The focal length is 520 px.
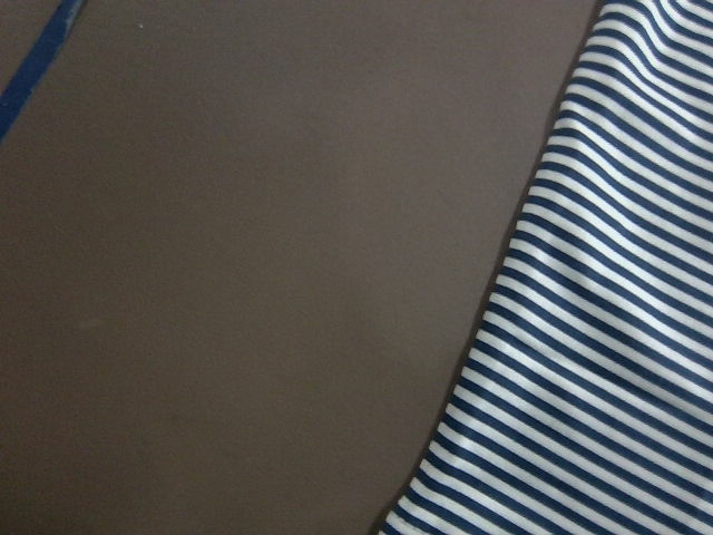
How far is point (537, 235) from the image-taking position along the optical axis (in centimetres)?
16.8

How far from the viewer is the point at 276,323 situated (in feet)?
0.556

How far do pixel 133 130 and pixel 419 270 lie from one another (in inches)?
4.34

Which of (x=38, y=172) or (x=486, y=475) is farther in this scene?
(x=38, y=172)

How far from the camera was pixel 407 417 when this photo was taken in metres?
0.165

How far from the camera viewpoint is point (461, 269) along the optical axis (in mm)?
170

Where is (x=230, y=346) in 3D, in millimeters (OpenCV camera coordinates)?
(-41, 25, 169)

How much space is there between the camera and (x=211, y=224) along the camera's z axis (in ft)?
0.573

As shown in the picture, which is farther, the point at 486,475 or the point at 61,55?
the point at 61,55

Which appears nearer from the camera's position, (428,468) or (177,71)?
(428,468)

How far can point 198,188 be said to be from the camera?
17.6 cm

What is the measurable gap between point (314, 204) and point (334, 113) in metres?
0.033

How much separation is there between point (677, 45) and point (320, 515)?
0.199 metres

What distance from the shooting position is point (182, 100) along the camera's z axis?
0.181 m

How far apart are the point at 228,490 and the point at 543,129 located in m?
0.157

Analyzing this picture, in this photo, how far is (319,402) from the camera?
16.6cm

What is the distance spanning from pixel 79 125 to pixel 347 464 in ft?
0.484

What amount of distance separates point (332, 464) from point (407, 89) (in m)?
0.127

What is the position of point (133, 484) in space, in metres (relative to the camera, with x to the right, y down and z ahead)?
(-0.071, 0.068, 0.165)

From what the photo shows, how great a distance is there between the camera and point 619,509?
159 millimetres

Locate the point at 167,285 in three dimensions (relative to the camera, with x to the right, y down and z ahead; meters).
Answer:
(-0.063, 0.005, 0.173)
